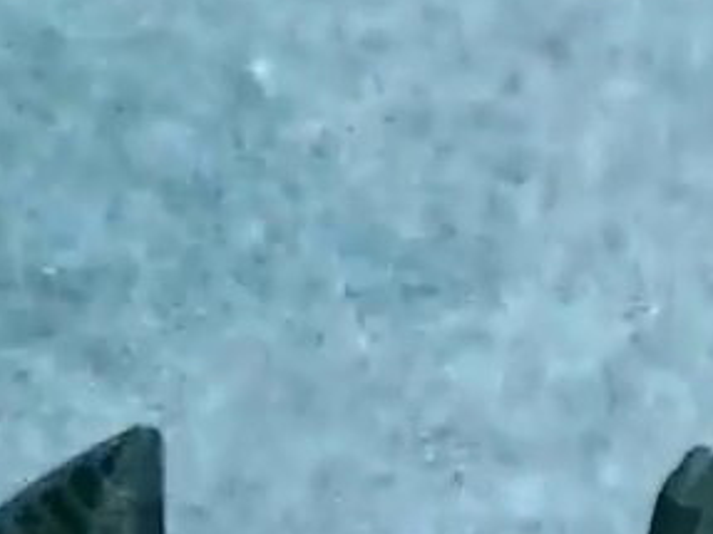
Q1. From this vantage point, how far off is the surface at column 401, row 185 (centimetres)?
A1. Roughly 14.7cm.

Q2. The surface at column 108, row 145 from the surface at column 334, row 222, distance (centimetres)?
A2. Roughly 3.1cm.

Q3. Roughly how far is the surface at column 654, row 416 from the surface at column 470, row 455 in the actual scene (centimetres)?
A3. Roughly 2.6cm.

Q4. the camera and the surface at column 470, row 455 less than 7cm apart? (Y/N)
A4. N.

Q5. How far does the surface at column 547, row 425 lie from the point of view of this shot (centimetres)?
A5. Roughly 15.5cm.

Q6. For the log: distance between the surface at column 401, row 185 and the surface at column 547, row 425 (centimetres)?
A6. Roughly 3.9cm.

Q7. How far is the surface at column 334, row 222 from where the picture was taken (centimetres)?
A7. Roughly 14.5cm.

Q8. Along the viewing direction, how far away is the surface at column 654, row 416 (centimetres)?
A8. Roughly 15.7cm.

